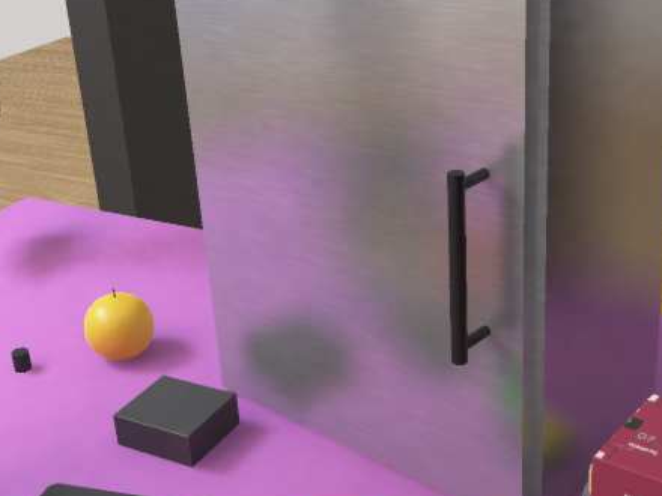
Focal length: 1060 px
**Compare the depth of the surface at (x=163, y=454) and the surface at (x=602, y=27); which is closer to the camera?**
the surface at (x=602, y=27)

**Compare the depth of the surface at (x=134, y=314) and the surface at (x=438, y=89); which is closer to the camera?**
the surface at (x=438, y=89)

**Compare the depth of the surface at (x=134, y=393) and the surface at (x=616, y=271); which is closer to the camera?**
the surface at (x=616, y=271)

